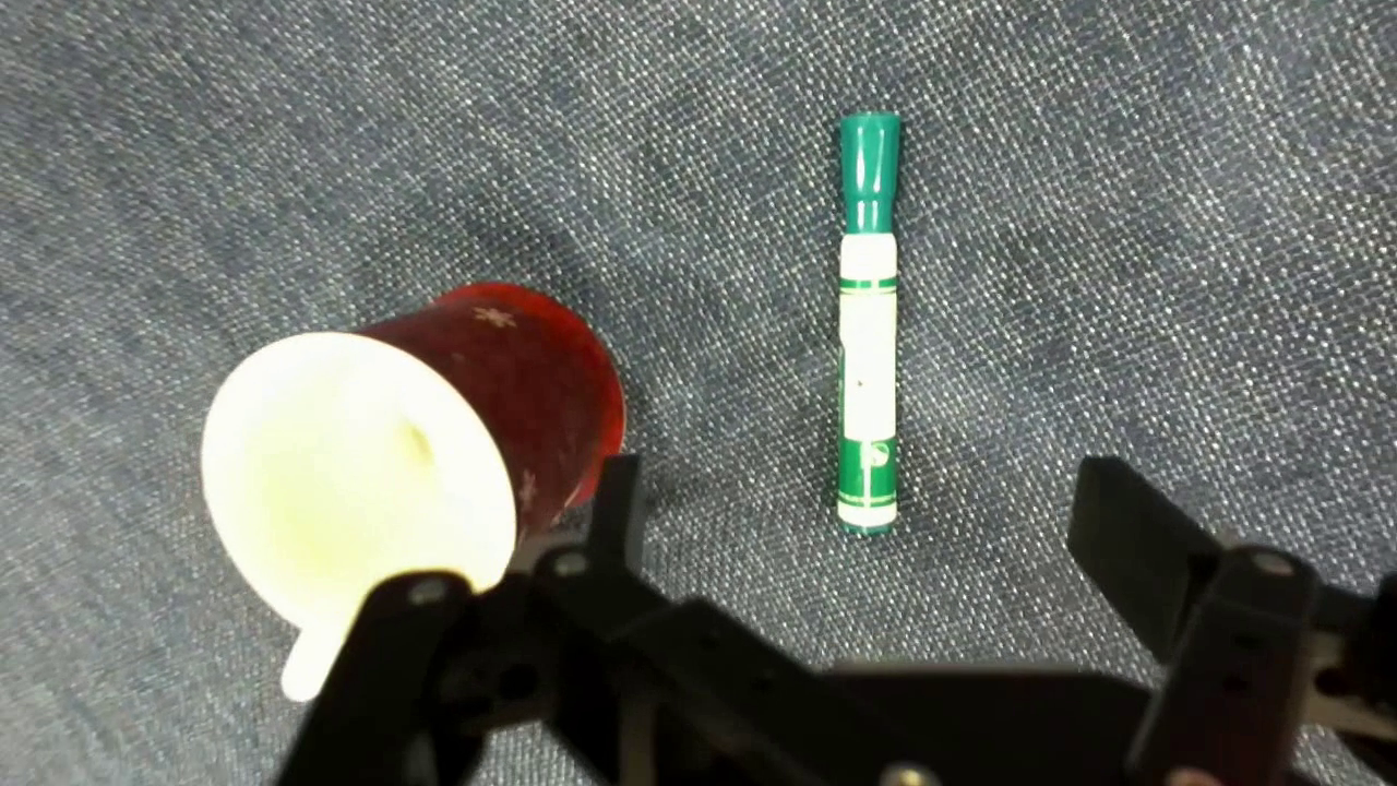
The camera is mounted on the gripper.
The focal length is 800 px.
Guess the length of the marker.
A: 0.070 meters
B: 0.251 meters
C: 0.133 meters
C
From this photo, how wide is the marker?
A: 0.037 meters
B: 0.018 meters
B
